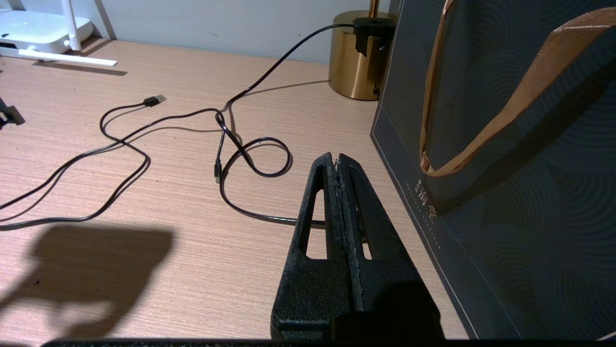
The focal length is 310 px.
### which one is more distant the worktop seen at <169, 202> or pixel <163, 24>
Pixel <163, 24> is further.

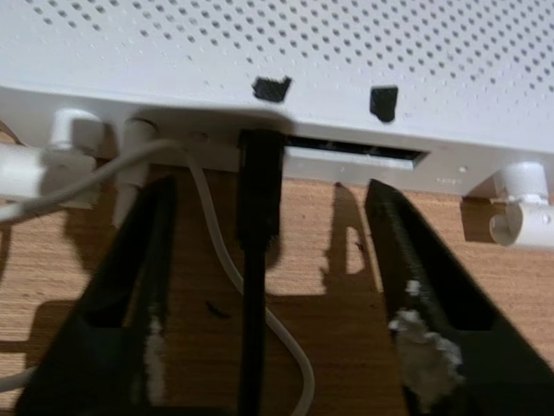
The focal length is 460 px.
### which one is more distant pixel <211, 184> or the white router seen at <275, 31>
Pixel <211, 184> is further.

